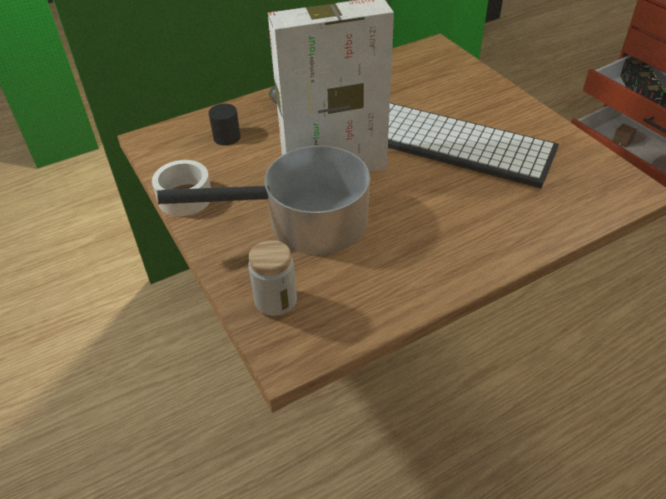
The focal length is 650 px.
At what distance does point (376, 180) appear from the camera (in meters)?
1.183

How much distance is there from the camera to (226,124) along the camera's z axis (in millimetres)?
1233

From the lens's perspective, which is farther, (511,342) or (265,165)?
(511,342)

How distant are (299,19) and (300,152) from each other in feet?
0.726

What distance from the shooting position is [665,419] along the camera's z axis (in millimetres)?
1572

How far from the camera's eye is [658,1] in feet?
6.729

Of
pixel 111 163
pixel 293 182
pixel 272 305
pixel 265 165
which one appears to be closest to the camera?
pixel 272 305

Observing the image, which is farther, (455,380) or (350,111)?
(455,380)

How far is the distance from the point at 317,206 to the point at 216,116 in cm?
28.3

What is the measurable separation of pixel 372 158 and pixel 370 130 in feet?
0.202

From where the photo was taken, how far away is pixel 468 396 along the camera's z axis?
1.630 metres

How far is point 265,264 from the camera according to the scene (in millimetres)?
899

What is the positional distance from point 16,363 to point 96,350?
209 millimetres

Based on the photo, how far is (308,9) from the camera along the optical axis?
99.8cm

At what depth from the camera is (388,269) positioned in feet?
3.374

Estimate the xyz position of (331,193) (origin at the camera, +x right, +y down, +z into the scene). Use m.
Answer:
(-0.002, -0.100, 1.154)

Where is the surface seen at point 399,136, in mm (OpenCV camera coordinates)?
(127, -217, 1245)
